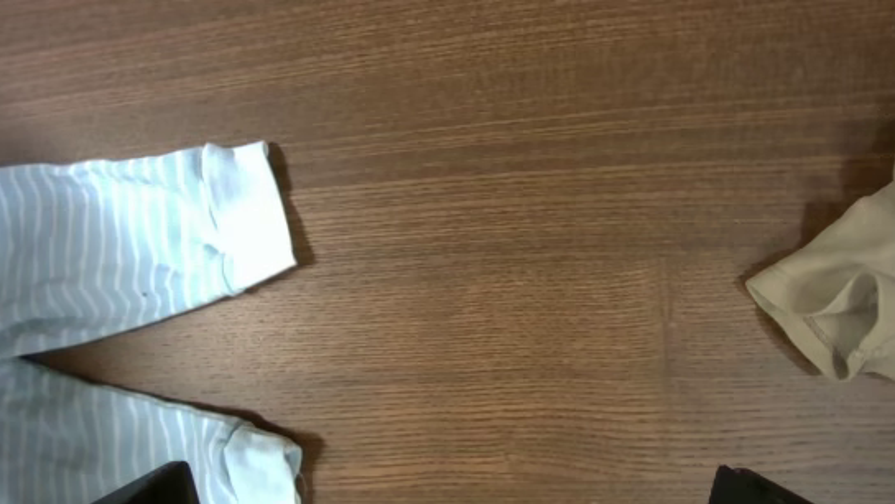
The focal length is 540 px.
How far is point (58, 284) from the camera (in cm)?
28.5
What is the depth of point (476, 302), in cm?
25.9
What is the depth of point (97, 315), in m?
0.28
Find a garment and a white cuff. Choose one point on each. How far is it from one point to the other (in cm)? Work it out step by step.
Garment: at (96, 246), depth ≈ 28.3 cm
White cuff: at (237, 175), depth ≈ 27.1 cm
Gap across the image ≈ 8.8 cm
Depth gap = 28.3 − 27.1 = 1.2 cm
Distance = √(gap across the image² + depth gap²) = √(8.8² + 1.2²) = 8.9 cm
